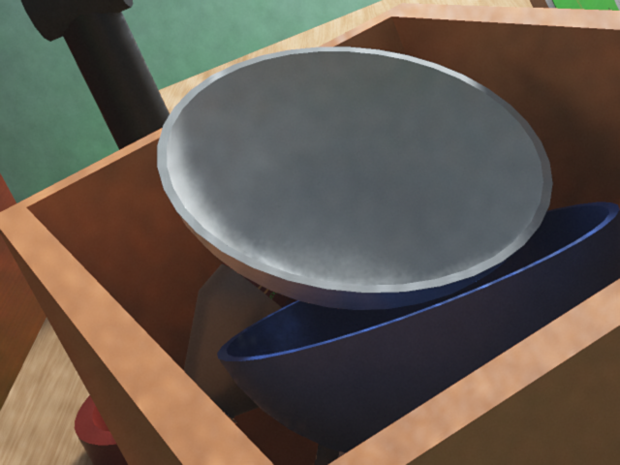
Input: Distance from camera to the bowl at (354, 175): does it exceed 900 millimeters? (Y/N)
Output: N
Input: Which has the lower depth value, pixel (288, 47) or pixel (431, 78)?
Output: pixel (431, 78)
Input: What's the depth of pixel (484, 150) in this frame? Give it in millimetres. Roughly is fine. Number only.
Output: 402
